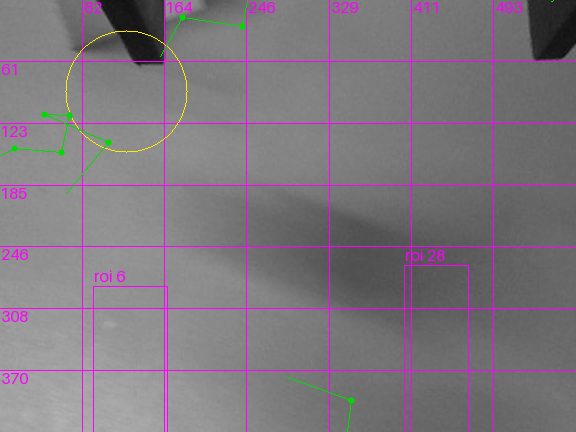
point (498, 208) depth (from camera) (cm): 26.3
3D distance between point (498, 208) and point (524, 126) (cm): 4.3
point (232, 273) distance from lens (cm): 24.6
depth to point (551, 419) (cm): 23.0
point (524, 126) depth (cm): 27.9
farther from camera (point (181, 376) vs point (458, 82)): point (458, 82)
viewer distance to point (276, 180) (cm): 26.3
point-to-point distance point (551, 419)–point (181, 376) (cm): 14.3
